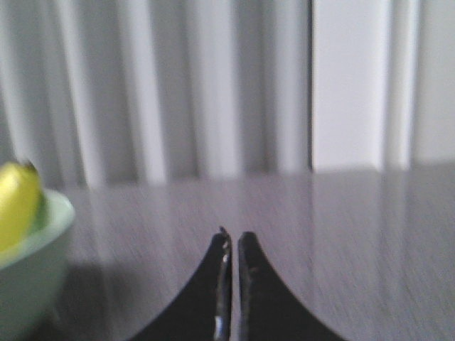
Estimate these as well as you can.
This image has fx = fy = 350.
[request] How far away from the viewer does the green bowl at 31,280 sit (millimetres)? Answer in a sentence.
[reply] The green bowl at 31,280 sits about 206 millimeters away.
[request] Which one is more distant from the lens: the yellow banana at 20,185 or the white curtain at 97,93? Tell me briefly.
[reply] the white curtain
